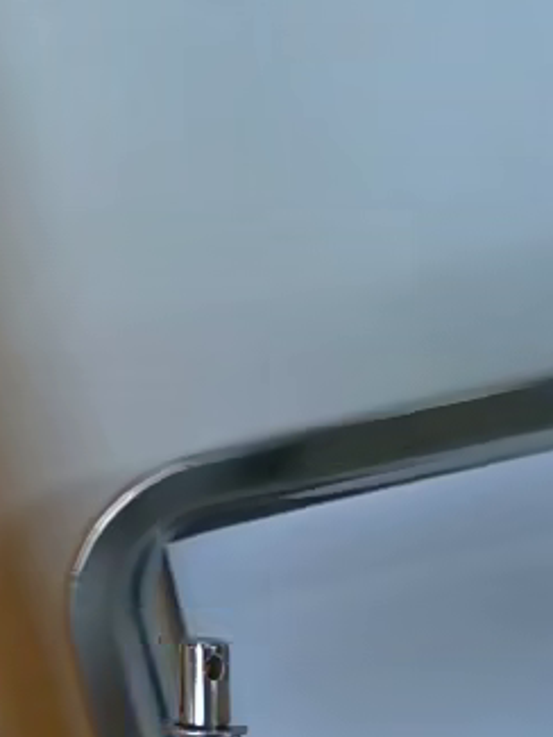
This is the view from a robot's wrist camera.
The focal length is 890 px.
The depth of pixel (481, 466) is 24.4 cm.
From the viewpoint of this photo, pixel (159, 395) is 23.3 cm away.
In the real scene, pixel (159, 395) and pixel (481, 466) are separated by 8.9 cm, point to point.
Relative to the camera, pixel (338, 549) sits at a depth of 24.1 cm.
